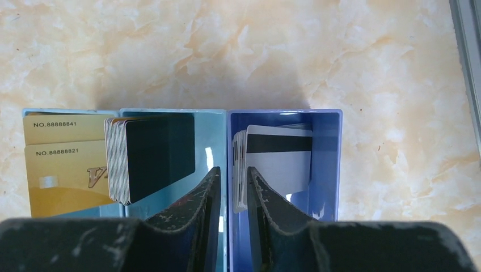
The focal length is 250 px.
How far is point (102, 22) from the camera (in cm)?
23.2
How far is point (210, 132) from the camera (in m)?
0.234
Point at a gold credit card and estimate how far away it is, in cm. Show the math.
Position in the image: (66, 164)
Edge pixels: (65, 143), (72, 211)
Span in the image = sqrt((72 - 65)^2 + (211 - 143)^2) = 68 px
True span: about 5.2 cm
Distance from the camera = focal length * true span / span in the image = 250 * 5.2 / 68 = 19.1 cm
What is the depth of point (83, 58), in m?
0.237
